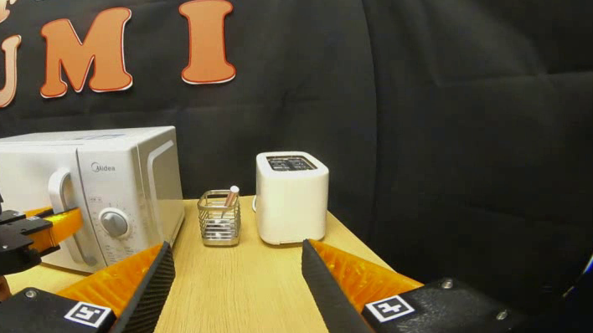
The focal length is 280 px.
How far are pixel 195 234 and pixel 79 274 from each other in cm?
26.2

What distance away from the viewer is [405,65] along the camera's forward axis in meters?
0.710

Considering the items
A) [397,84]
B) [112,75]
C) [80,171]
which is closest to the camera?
[80,171]

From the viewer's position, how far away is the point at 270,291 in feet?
1.174

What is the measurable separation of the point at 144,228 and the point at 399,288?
0.320 m

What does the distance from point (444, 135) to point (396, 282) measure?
0.679 metres

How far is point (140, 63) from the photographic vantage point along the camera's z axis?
0.602 metres

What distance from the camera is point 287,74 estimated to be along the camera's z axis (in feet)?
2.405

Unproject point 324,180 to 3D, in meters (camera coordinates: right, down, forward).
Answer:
(0.048, 0.027, 0.453)

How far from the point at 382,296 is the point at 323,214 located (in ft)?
1.237

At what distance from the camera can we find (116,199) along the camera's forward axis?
0.280 m

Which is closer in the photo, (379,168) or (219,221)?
(219,221)

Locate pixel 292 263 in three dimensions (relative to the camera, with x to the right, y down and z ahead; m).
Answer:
(0.002, 0.189, 0.432)

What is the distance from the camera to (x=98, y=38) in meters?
0.534

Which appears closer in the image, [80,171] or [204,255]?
[80,171]

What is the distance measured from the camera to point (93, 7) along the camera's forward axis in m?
0.494

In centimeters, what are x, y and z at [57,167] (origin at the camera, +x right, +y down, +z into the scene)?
(-30.6, 1.7, 24.5)

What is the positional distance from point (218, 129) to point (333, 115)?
351mm

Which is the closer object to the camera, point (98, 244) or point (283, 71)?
point (98, 244)

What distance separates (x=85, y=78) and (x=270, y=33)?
58.8cm

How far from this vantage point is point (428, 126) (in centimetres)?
69.4

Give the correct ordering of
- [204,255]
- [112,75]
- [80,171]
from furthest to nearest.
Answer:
[112,75] > [204,255] > [80,171]

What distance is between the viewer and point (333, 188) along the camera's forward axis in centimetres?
86.1
